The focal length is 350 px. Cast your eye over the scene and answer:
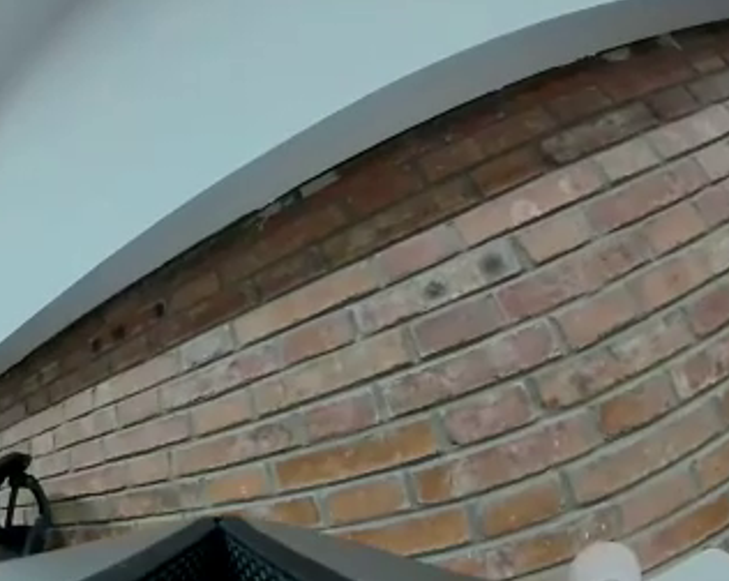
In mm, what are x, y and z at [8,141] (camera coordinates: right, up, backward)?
(-1105, 580, -729)

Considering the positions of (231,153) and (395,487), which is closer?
(395,487)

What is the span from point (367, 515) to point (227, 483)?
0.708ft

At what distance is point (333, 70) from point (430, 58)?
0.422 feet

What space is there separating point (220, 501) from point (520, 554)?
0.420 metres

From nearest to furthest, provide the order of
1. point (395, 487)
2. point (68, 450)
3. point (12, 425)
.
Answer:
point (395, 487), point (68, 450), point (12, 425)

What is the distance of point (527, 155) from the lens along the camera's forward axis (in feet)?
1.751

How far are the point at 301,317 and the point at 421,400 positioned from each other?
8.09 inches

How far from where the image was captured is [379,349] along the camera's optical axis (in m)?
0.480

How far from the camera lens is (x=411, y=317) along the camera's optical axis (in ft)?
1.602

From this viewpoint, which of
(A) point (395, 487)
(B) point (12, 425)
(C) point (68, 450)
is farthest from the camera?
(B) point (12, 425)

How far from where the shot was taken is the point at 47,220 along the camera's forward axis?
53.1 centimetres

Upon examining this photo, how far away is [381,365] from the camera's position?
47.3cm

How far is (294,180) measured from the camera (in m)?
0.528

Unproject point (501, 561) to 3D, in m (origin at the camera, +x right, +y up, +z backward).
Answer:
(0.193, -0.310, -0.366)

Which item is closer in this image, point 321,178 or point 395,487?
point 395,487

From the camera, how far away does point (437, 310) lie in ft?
1.593

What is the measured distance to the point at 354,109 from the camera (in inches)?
17.96

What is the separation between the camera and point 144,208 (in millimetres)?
466

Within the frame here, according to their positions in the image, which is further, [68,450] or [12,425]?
[12,425]

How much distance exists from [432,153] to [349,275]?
0.767 feet

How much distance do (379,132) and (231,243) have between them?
0.299 m

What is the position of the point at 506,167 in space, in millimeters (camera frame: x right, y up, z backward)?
(213, 180, -533)
